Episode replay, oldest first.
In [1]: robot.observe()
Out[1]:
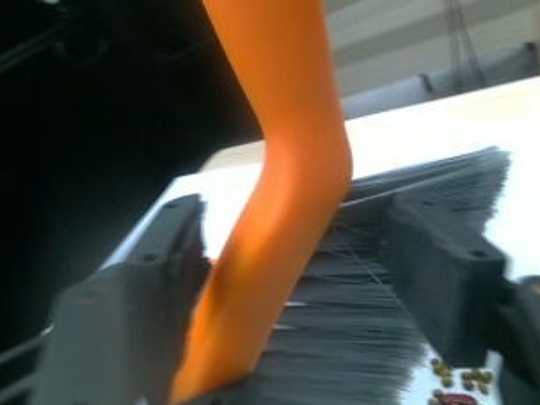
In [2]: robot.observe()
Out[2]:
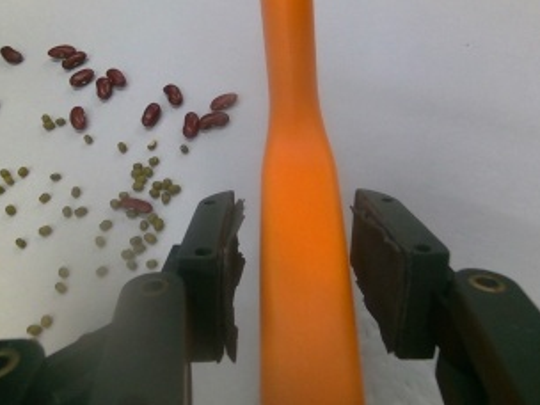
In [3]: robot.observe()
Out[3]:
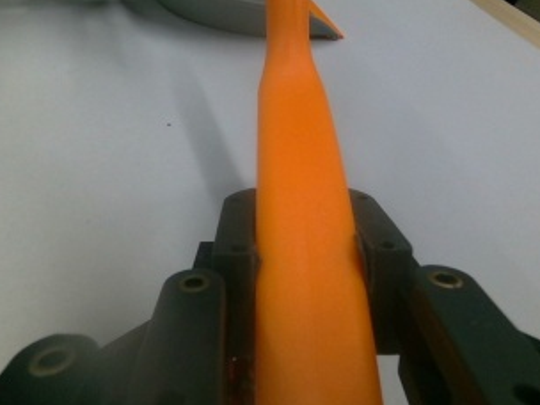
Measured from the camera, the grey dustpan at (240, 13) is 26.4 cm away.
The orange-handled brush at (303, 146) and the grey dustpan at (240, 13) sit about 21.2 cm from each other.
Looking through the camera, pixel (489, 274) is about 16.7 cm away.
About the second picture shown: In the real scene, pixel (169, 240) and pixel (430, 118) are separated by 14.0 cm, point to point.
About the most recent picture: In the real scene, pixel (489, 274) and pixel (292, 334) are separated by 13.3 cm, point to point.
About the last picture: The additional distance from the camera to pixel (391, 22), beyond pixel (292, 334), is 25.6 cm.
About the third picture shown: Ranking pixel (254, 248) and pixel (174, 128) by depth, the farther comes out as pixel (174, 128).
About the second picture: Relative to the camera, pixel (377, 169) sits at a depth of 18.2 cm.
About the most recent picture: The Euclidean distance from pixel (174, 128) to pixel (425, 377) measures 17.5 cm.
